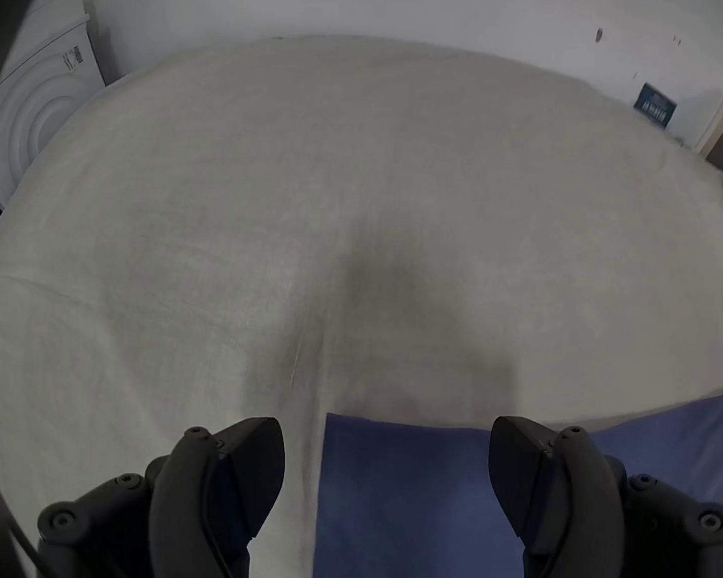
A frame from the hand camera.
Of pixel (326, 143) and pixel (270, 238), which lies nearer to the camera?
Pixel (270, 238) is closest.
Which of the two, pixel (412, 341) or pixel (340, 431), is further from the camera?
Looks like pixel (412, 341).
What's the distance from my viewpoint to pixel (463, 175)? [cm]
Maybe 20.6 centimeters.
Quick one: depth of pixel (344, 406)? [cm]
12.7 centimeters or so.
depth of pixel (505, 148)
[cm]
Roughly 23.1 centimeters from the viewpoint.
How far is pixel (344, 406) from pixel (412, 341)? [cm]
~4.8 centimeters
